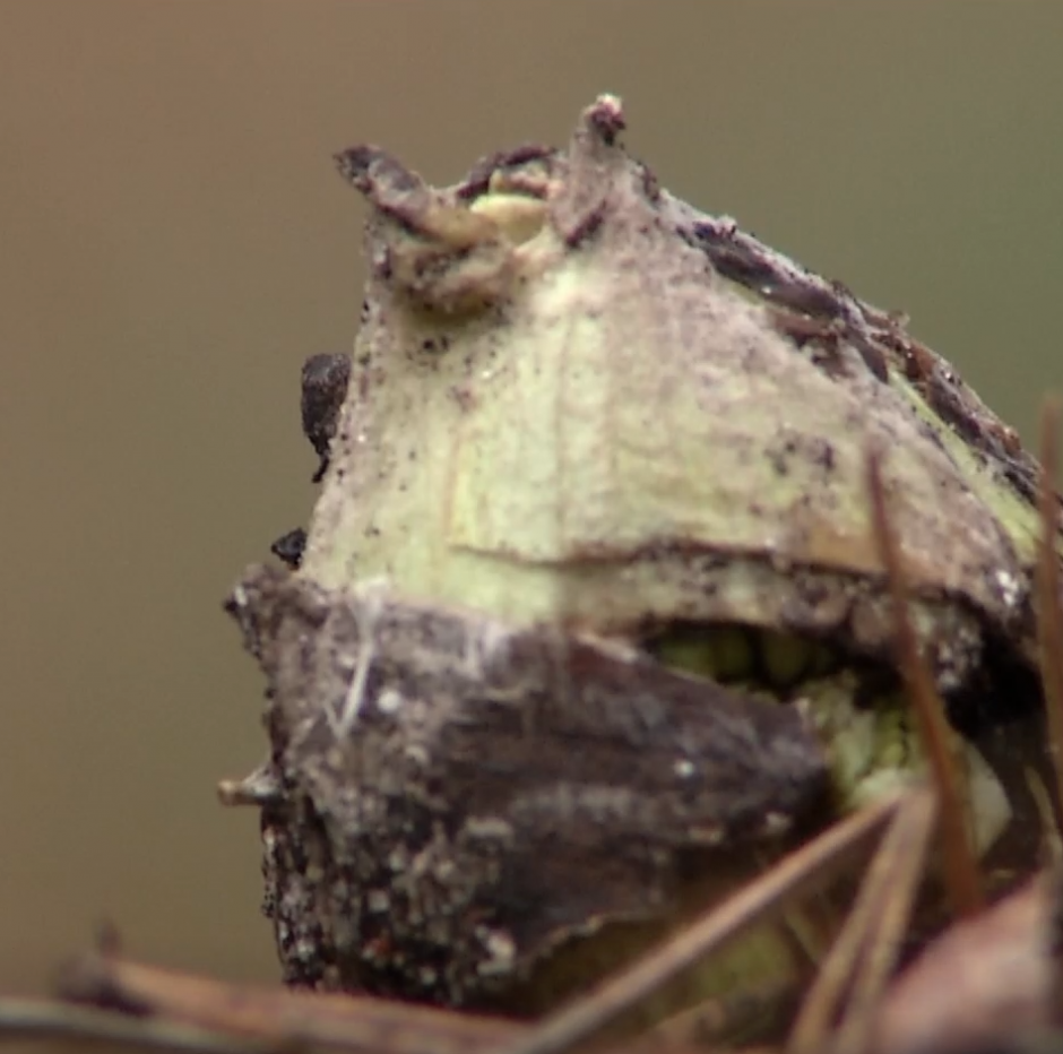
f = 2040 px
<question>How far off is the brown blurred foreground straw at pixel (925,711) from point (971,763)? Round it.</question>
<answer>about 1 cm</answer>
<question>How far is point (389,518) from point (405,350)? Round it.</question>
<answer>about 1 cm</answer>
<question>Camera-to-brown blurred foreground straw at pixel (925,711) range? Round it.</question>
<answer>about 7 cm</answer>
